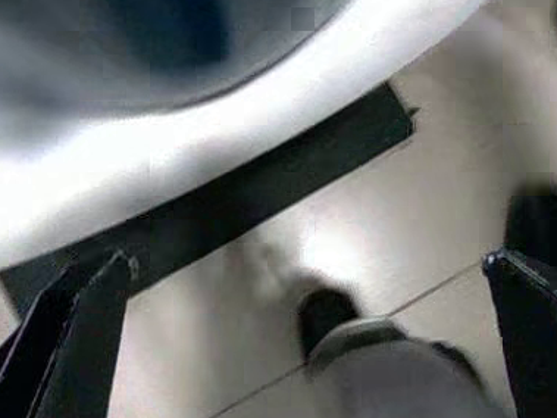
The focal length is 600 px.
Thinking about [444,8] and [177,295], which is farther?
[177,295]

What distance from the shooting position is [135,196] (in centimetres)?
27.1

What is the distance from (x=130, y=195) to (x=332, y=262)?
0.42 metres

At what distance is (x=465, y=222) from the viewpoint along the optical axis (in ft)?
2.19

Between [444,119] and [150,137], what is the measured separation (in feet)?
1.58

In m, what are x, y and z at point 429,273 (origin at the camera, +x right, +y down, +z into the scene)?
(0.165, 0.070, 0.666)

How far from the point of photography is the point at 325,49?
0.896ft

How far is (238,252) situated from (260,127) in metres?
0.41

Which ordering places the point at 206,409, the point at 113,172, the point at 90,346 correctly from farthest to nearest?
the point at 206,409, the point at 113,172, the point at 90,346

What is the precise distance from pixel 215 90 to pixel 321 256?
420mm

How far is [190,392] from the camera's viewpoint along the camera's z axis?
66.2cm

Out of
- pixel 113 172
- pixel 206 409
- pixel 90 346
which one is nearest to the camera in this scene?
pixel 90 346

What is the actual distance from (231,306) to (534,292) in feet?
1.92

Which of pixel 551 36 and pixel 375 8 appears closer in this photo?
pixel 375 8

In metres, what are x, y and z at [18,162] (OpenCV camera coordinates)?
(-0.112, -0.020, 0.255)

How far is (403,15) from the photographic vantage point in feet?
0.90

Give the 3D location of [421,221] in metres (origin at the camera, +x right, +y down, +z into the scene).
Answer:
(0.156, 0.014, 0.670)

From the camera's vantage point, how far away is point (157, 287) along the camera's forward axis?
0.67m

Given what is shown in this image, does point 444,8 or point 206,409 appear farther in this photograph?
point 206,409

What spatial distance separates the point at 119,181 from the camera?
0.26 m

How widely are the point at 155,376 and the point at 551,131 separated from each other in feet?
1.70

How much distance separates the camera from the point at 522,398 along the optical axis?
3.87 inches

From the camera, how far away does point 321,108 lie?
0.930 ft
